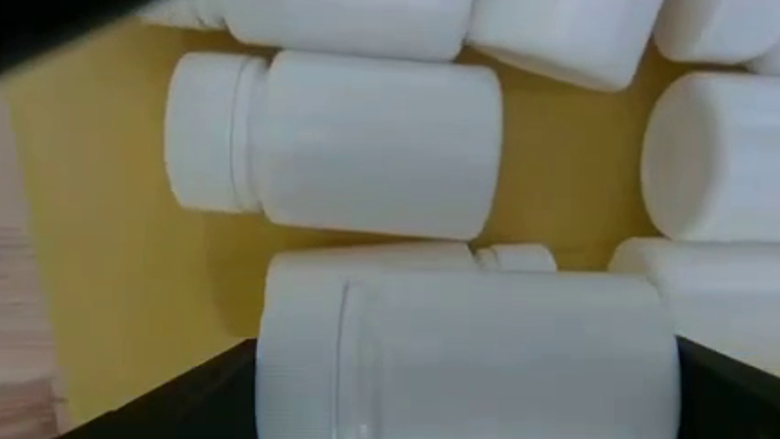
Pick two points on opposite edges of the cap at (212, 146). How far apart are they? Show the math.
Actual size ≈ 3.3 cm
Endpoints: (210, 209), (216, 53)
Size in the image = √((216 - 210)² + (209 - 53)²) = 156 px
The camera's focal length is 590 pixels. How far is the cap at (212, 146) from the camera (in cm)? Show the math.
Depth = focal length · actual size / size in the image = 590 · 3.3 / 156 = 12.5 cm
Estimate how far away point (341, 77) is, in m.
0.123
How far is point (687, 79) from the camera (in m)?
0.137
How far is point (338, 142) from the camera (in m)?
0.123
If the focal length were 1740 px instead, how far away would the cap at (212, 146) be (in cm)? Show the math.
Depth = focal length · actual size / size in the image = 1740 · 3.3 / 156 = 36.8 cm
